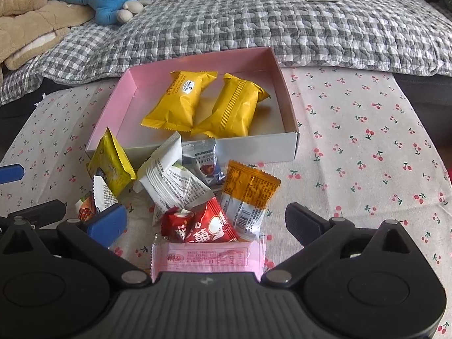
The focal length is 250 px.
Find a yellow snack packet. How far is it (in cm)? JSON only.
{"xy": [230, 118], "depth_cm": 28.0}
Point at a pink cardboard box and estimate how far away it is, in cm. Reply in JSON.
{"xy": [272, 139], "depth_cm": 24.4}
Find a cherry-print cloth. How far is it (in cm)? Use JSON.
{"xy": [368, 164], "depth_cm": 24.4}
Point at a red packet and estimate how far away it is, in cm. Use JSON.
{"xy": [212, 226], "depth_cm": 21.1}
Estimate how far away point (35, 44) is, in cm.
59.2
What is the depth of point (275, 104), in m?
0.333
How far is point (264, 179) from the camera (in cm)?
20.8
